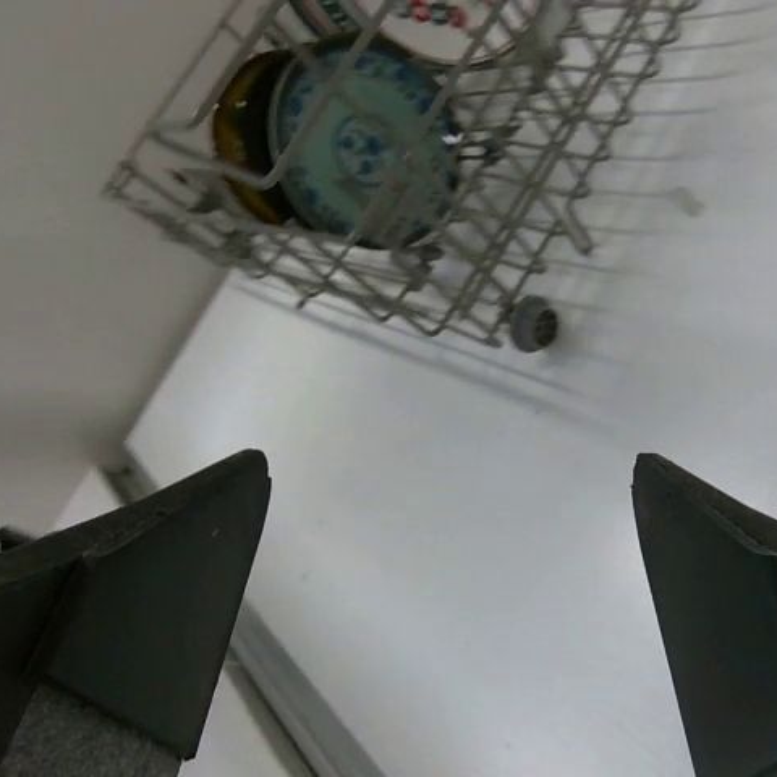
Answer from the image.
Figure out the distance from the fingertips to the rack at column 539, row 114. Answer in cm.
My estimate: 41.5 cm.
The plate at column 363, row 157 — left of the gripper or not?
yes
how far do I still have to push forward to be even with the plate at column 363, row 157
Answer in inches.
13.5 in along the approach axis.
